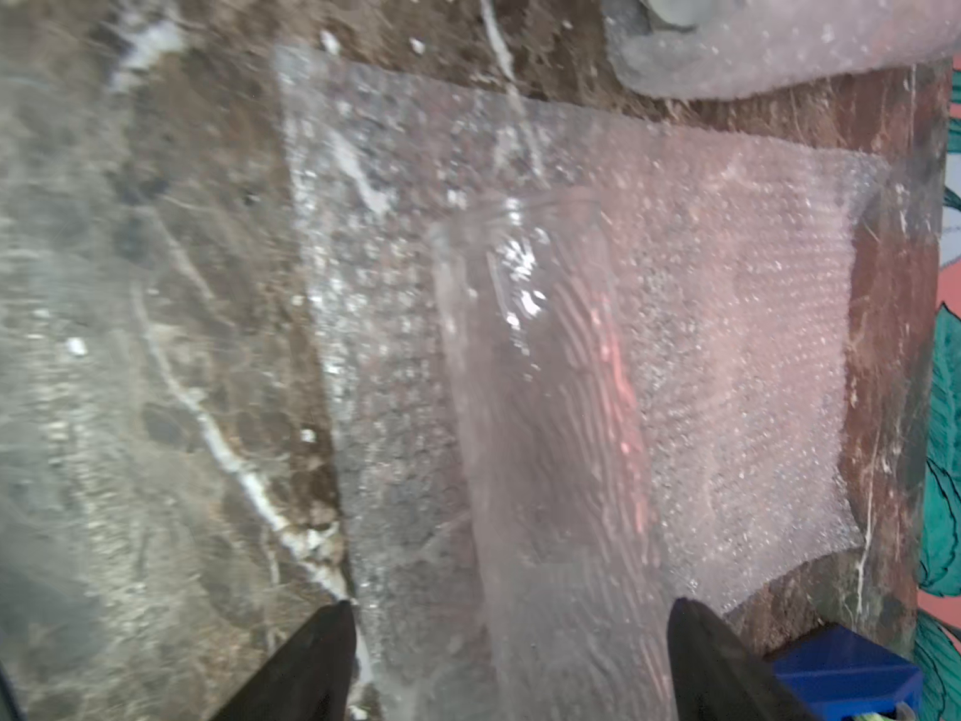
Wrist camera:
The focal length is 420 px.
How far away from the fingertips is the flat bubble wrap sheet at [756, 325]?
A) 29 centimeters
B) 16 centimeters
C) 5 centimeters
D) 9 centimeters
A)
